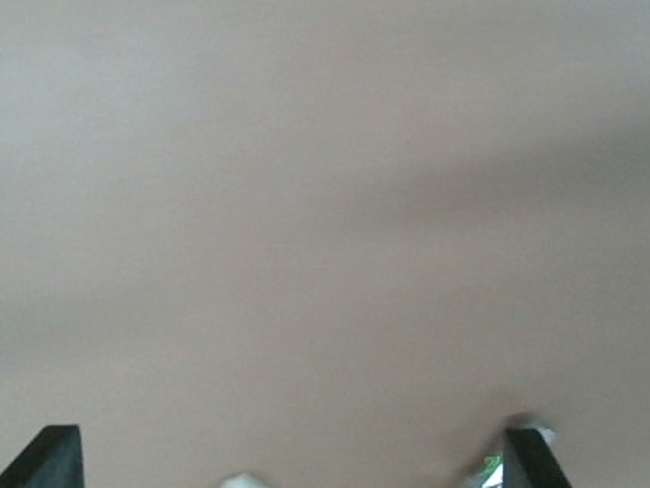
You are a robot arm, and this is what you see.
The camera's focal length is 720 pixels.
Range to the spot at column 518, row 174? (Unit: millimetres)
405 millimetres
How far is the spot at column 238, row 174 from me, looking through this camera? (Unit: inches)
16.0 inches
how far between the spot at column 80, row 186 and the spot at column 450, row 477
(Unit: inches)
11.2 inches
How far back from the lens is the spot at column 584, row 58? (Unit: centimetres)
38.8 centimetres
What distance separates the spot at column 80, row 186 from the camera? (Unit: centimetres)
40.8 centimetres
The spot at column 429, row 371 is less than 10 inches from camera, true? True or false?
false
